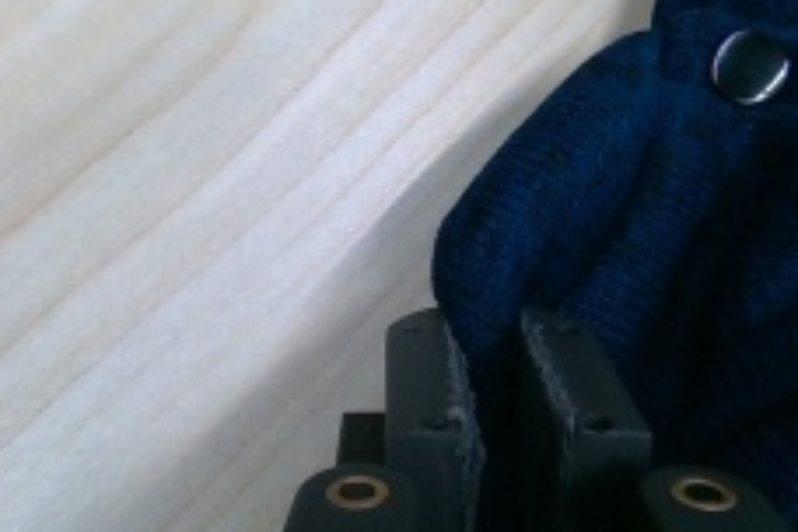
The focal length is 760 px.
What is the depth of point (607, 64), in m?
0.12
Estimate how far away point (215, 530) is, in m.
0.11
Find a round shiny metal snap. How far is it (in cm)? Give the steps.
Pixel: (747, 64)
Endpoints: (721, 95), (776, 40)
Size in pixels = sqrt((776 - 721)^2 + (95 - 40)^2) = 78 px
Real size ≈ 1.3 cm
Distance = focal length * real size / size in pixels = 760 * 1.3 / 78 = 12.7 cm
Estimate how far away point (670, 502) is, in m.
0.07
